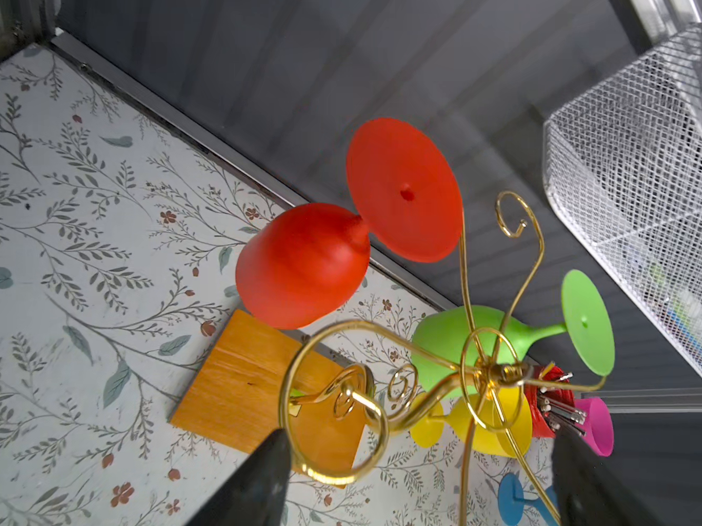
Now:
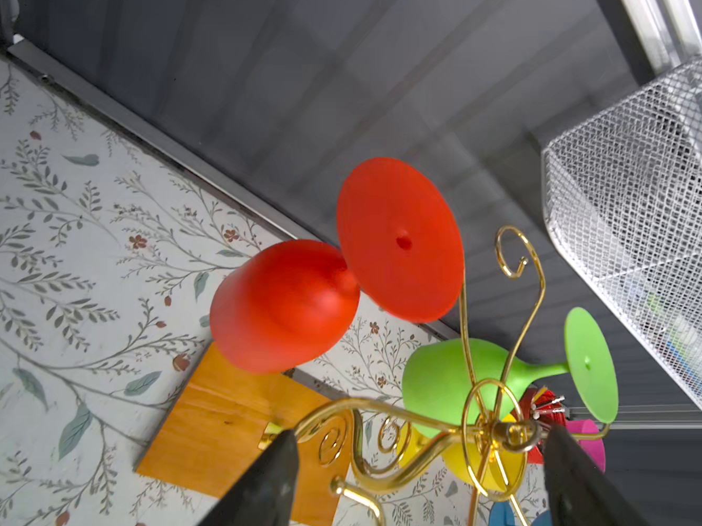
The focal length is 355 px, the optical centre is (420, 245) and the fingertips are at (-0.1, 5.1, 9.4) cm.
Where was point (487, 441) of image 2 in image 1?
[484, 381]
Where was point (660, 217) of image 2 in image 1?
[654, 179]
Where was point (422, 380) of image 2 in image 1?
[428, 345]
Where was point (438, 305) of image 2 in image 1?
[439, 247]
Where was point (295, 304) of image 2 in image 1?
[311, 255]
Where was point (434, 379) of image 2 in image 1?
[439, 343]
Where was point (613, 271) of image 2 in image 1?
[611, 235]
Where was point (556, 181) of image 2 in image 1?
[555, 150]
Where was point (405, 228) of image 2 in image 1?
[407, 182]
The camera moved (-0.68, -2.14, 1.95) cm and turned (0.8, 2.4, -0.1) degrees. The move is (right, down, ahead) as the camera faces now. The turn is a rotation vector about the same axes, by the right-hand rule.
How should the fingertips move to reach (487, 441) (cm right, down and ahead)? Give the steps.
Match in image 1: (484, 381)
Lens distortion: small
Corrected for the turn = (484, 381) rotated by (-0.8, -2.4, 0.1) degrees = (469, 386)
Parallax in y = 386 - 441 = -55 px
Pixels from centre = 386 - 245 = 141 px
Depth = (focal length * move down - pixels from centre * move ahead) / parallax = (355 * (-2.14) - 141 * 1.95) / (-55) = (-759.7 - 274.95) / (-55) = -1034.65 / (-55) = 18.8 cm
Right of the camera ~ 3.5 cm
Down from the camera ~ 9.6 cm
From the fingertips = (right, down, depth) - fingertips = (3.5, 9.6, 18.8) - (-0.1, 5.1, 9.4) = (3.6, 4.5, 9.4) cm
Between the fingers? no
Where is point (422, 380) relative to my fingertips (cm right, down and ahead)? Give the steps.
Match in image 1: (428, 345)
Lens distortion: small, but non-square pixels can throw off triangulation
Depth ~ 32.0 cm
Right of the camera ~ 0.2 cm
Down from the camera ~ 11.3 cm
From the fingertips = (right, down, depth) - fingertips = (0.2, 11.3, 32.0) - (-0.1, 5.1, 9.4) = (0.3, 6.2, 22.6) cm
Between the fingers? no
